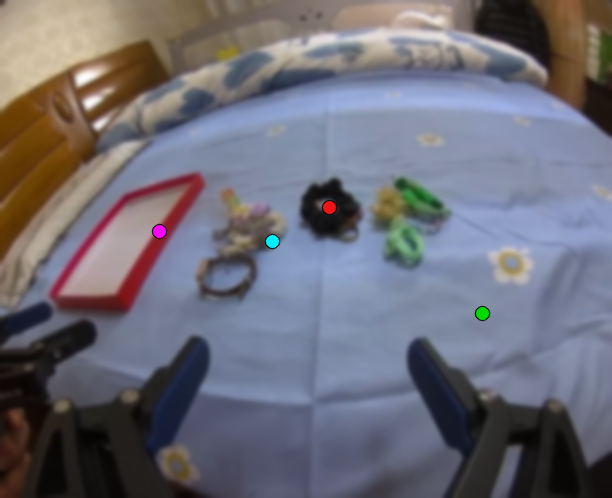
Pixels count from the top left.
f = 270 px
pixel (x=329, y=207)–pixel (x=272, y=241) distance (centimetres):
7.5
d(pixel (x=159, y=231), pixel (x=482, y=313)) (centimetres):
38.1
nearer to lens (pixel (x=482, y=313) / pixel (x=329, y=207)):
pixel (x=482, y=313)
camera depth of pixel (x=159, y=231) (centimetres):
33.6
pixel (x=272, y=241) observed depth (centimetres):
29.4
